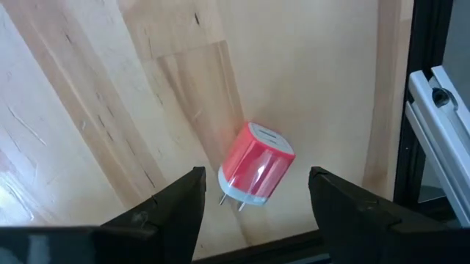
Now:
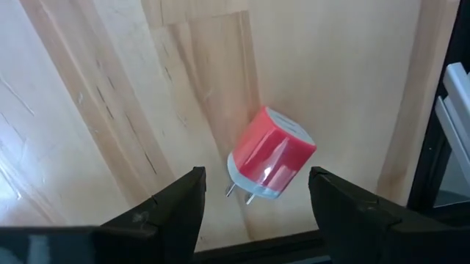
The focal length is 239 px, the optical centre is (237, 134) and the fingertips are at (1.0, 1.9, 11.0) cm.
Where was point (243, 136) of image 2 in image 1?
[230, 150]
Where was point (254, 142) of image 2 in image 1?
[239, 156]
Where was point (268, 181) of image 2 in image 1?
[256, 190]
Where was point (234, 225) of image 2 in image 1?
[231, 231]
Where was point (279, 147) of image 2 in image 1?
[261, 158]
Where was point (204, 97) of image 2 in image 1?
[193, 117]
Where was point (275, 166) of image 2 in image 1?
[260, 175]
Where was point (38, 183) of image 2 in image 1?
[49, 204]
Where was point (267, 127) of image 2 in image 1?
[249, 141]
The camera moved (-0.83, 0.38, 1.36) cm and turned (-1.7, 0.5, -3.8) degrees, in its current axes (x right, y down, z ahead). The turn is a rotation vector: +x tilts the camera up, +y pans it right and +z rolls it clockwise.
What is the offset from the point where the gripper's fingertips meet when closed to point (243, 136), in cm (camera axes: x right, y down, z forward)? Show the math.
In image 1: (230, 150)
Lens distortion: small
With the camera's turn undone = (230, 150) rotated by (1.7, -0.5, 3.8) degrees = (227, 142)
Disparity in x = 227 - 243 = -16 px
Pixels from centre = 227 - 237 = -10 px
Depth = (focal length * move right - pixels from centre * move ahead) / disparity = (239 * (-0.83) - (-10) * 1.36) / (-16) = (-198.37 - (-13.6)) / (-16) = -184.77 / (-16) = 11.5 cm
Right of the camera = (x - centre x) * depth / focal length = (243 - 237) * 11.5 / 239 = 0.3 cm
Down from the camera = (y - centre y) * depth / focal length = (136 - 134) * 11.5 / 239 = 0.1 cm
From the fingertips = (right, down, depth) - fingertips = (0.3, 0.1, 11.5) - (1.0, 1.9, 11.0) = (-0.7, -1.8, 0.5) cm
Would the fingertips close on that exact spot? maybe
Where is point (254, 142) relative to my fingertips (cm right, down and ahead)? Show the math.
In image 1: (239, 156)
Lens distortion: small
With the camera's turn undone = (239, 156) rotated by (1.7, -0.5, 3.8) degrees = (236, 149)
Disparity in x = 236 - 254 = -18 px
Pixels from centre = 236 - 237 = -1 px
Depth = (focal length * move right - pixels from centre * move ahead) / disparity = (239 * (-0.83) - (-1) * 1.36) / (-18) = (-198.37 - (-1.36)) / (-18) = -197.01 / (-18) = 10.9 cm
Right of the camera = (x - centre x) * depth / focal length = (254 - 237) * 10.9 / 239 = 0.8 cm
Down from the camera = (y - centre y) * depth / focal length = (142 - 134) * 10.9 / 239 = 0.4 cm
From the fingertips = (right, down, depth) - fingertips = (0.8, 0.4, 10.9) - (1.0, 1.9, 11.0) = (-0.2, -1.5, -0.1) cm
Would the fingertips close on that exact spot? maybe
